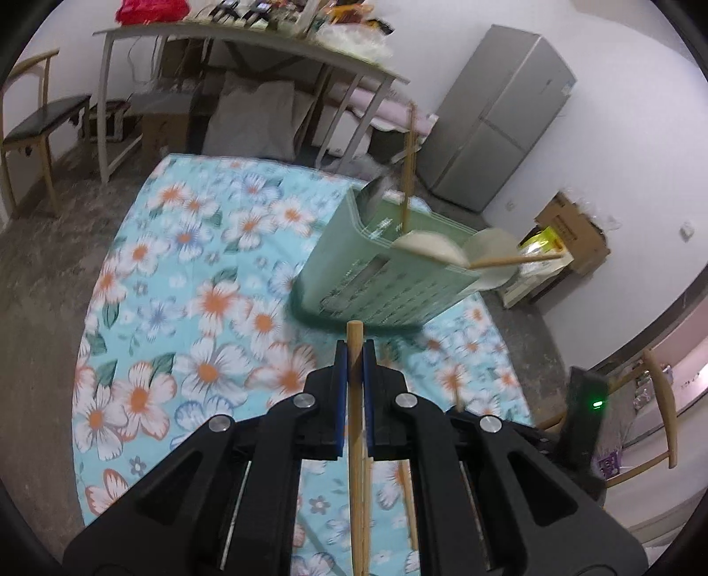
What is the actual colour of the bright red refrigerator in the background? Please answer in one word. Grey
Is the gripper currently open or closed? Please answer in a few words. Closed around a stick
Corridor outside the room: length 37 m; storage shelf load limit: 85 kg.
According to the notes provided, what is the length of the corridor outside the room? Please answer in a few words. 37 m
Of the two, the spot at pixel column 392, row 365 and the spot at pixel column 291, row 145, which is closest to the camera? the spot at pixel column 392, row 365
Looking at this photo, what's the depth of the thin round bamboo chopstick at column 355, row 443? approximately 101 mm
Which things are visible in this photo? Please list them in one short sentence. The view includes a gripper, wooden sticks, a utensil basket, a floral tablecloth, tables, chairs, a refrigerator and a cardboard box.
